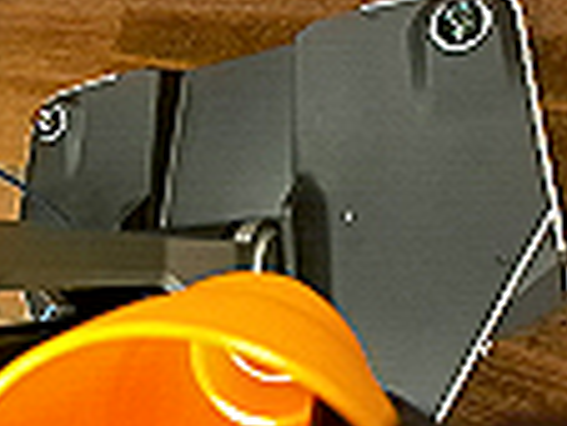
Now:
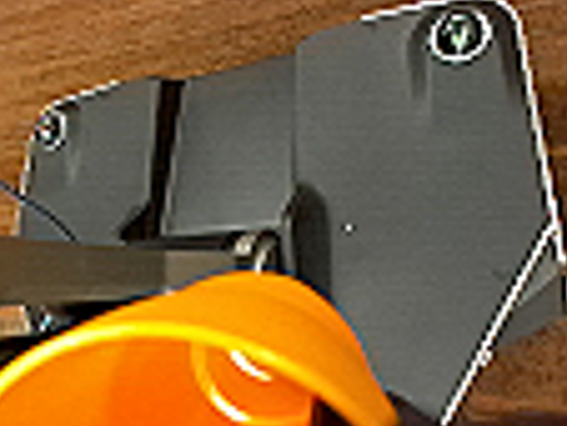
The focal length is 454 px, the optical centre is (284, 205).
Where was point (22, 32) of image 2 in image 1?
out of view
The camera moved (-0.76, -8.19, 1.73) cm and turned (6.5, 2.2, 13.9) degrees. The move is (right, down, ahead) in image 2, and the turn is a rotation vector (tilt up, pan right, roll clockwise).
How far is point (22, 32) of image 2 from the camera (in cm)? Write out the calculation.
Same point in image 1: out of view, so can't triangulate
Estimated depth ≈ 112.5 cm
